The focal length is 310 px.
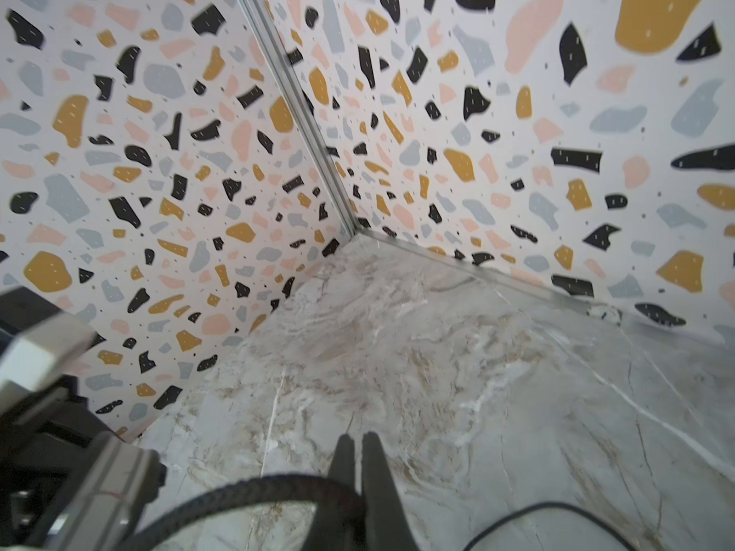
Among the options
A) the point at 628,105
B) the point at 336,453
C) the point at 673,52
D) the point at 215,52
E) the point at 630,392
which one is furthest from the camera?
the point at 215,52

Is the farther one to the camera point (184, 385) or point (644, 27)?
point (184, 385)

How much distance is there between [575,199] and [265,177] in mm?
578

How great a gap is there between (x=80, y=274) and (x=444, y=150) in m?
0.657

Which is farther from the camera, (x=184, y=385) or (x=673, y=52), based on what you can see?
(x=184, y=385)

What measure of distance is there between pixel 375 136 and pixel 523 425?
492 millimetres

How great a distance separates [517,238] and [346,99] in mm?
382

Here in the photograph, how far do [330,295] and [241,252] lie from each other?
0.741ft

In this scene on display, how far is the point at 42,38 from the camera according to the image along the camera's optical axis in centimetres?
43.1

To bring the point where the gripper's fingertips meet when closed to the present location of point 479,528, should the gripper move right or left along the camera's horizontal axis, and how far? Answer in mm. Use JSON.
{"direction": "right", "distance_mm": 119}

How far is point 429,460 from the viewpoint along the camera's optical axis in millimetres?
385

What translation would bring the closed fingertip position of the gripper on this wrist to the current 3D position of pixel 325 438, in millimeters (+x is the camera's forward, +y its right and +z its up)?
(358, -58, -173)

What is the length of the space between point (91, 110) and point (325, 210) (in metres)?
0.470

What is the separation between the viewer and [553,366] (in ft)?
1.346

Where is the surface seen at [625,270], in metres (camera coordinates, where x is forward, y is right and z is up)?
(0.408, 0.332, 0.006)

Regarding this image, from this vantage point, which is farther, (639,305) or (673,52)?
(639,305)

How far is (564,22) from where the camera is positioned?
0.977ft

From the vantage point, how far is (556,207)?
42.1cm

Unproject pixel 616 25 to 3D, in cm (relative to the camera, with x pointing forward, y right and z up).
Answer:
(27.6, 21.7, 20.5)

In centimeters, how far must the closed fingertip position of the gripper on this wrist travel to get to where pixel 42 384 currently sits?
18.9

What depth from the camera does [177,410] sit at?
600mm

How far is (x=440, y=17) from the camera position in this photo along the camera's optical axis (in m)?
0.370

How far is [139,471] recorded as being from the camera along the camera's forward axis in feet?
0.528

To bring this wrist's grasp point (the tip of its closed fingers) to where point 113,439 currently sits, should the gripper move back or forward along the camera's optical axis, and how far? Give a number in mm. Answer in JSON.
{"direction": "forward", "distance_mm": 76}

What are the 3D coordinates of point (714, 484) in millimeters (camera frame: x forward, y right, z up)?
(292, 315, -177)

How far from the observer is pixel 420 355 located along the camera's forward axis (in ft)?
1.609

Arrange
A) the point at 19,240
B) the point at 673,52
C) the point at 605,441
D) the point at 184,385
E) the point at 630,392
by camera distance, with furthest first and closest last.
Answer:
the point at 184,385 > the point at 19,240 > the point at 630,392 > the point at 605,441 > the point at 673,52
